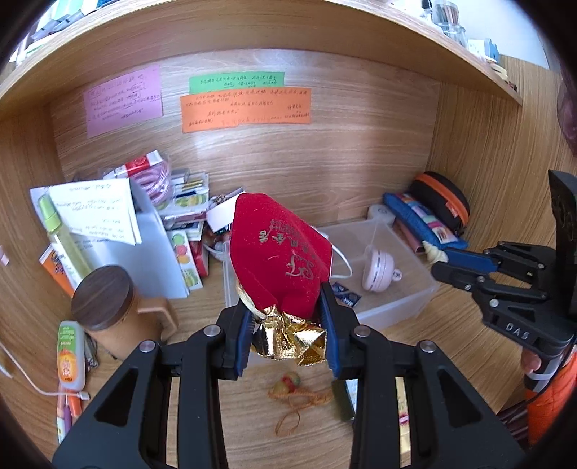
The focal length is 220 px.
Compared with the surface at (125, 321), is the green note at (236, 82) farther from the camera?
yep
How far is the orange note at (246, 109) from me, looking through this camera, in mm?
Close to 303mm.
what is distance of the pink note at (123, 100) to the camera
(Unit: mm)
It's about 223mm away.
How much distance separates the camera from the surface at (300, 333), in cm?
Maybe 9.1cm.
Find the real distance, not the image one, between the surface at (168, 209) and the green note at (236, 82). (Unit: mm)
I get 211mm.
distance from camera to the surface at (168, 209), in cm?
It's 25.4cm away.
